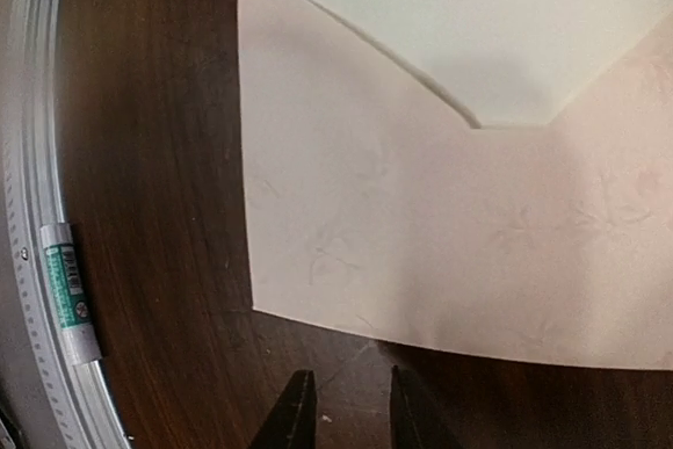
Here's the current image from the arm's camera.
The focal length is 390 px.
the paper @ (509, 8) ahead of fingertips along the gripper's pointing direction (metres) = 0.044
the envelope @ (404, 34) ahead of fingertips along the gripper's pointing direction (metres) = 0.055
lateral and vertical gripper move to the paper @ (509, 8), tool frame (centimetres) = 4.3 to the right / 9.1 up
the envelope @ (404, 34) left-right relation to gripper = right
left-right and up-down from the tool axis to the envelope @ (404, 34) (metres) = 0.015 to the right / 0.081 up
